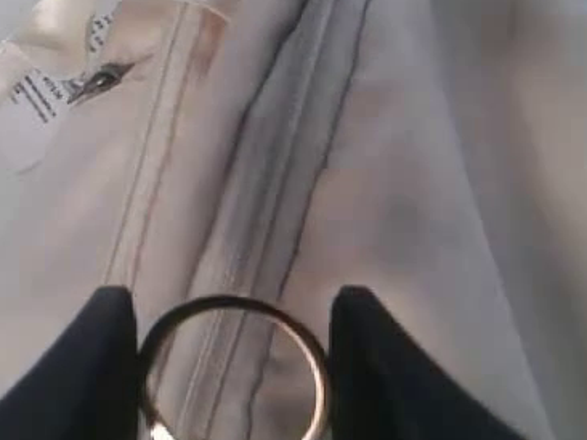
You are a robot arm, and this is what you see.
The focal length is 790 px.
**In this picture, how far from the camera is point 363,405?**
About 96 millimetres.

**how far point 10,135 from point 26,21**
About 46 millimetres.

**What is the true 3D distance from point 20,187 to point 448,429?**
About 250 millimetres.

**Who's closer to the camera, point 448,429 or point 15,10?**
Point 448,429.

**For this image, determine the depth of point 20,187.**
About 297 millimetres.

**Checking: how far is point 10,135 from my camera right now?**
About 296 millimetres.

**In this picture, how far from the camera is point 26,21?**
About 300 millimetres.

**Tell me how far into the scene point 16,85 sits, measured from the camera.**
About 299 millimetres.

